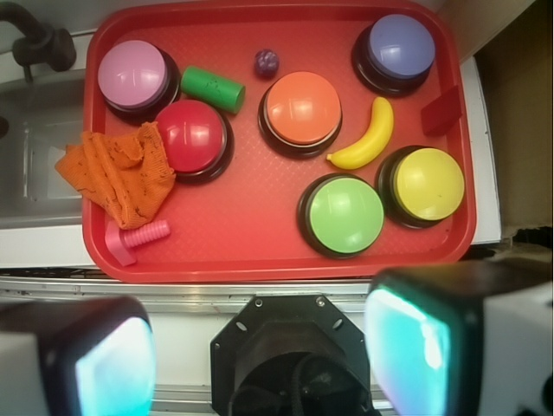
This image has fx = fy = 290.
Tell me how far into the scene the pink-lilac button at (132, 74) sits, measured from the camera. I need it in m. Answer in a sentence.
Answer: The pink-lilac button at (132, 74) appears at a camera distance of 0.276 metres.
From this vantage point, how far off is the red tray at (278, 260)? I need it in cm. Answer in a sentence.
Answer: The camera sees the red tray at (278, 260) at a depth of 29.6 centimetres.
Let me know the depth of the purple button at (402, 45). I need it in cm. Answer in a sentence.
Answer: Measured from the camera, the purple button at (402, 45) is 28.0 centimetres away.
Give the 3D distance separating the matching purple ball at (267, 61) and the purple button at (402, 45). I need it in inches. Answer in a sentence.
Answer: The vector from the matching purple ball at (267, 61) to the purple button at (402, 45) has a length of 5.5 inches.
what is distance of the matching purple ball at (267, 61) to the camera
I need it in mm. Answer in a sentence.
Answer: From the viewpoint of this photo, the matching purple ball at (267, 61) is 287 millimetres away.
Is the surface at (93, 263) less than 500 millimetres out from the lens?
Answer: Yes.
